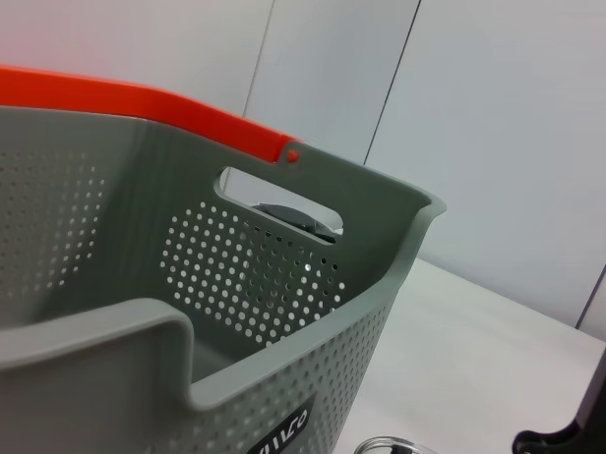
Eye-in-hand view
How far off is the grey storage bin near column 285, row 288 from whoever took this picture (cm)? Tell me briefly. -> Approximately 44.9 cm.
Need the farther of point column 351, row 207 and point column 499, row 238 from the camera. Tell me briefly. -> Point column 499, row 238 sits farther back.
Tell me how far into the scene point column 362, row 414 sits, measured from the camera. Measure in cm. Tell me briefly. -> 47.6 cm, roughly.
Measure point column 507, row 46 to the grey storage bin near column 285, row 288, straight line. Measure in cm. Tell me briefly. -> Close to 60.2 cm.
